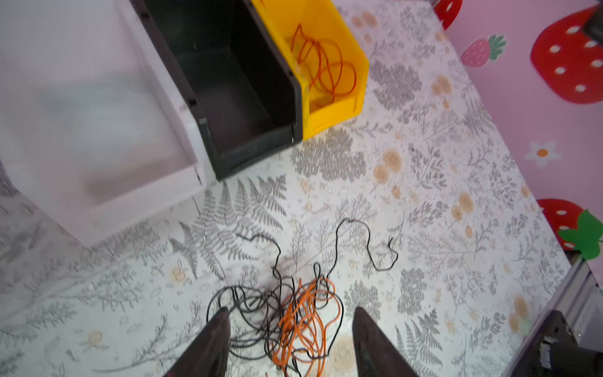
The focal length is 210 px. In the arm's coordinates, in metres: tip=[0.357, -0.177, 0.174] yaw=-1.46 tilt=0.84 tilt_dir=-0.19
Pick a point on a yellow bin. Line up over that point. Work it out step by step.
Yellow bin: at (283, 14)
Where the gripper would land: (246, 291)
Error right in the image ~ 0.025 m
Error up in the image ~ 0.350 m
Image right, in the arm's axes = (cos(yaw), sin(yaw)) = (cos(-1.46), sin(-1.46)) = (0.111, -0.994)
Image up, in the arm's axes = (-sin(yaw), cos(yaw)) = (0.994, 0.111)
Move = error right * image right + error up * image up = 0.025 * (0.111, -0.994) + 0.350 * (0.994, 0.111) = (0.351, 0.014) m
Target = tip + move = (0.357, -0.177) + (0.351, 0.014) = (0.708, -0.163) m
Length of the move = sqrt(0.351**2 + 0.014**2) = 0.351 m
Lined up before the move (within 0.02 m)? 0.351 >= 0.02, so no
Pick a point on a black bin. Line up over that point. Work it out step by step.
Black bin: at (237, 84)
Where the gripper would land: (246, 291)
Error right in the image ~ -0.030 m
Error up in the image ~ 0.256 m
Image right, in the arm's axes = (cos(yaw), sin(yaw)) = (cos(-1.46), sin(-1.46)) = (0.111, -0.994)
Image up, in the arm's axes = (-sin(yaw), cos(yaw)) = (0.994, 0.111)
Move = error right * image right + error up * image up = -0.030 * (0.111, -0.994) + 0.256 * (0.994, 0.111) = (0.251, 0.058) m
Target = tip + move = (0.357, -0.177) + (0.251, 0.058) = (0.608, -0.119) m
Length of the move = sqrt(0.251**2 + 0.058**2) = 0.258 m
Lined up before the move (within 0.02 m)? 0.258 >= 0.02, so no
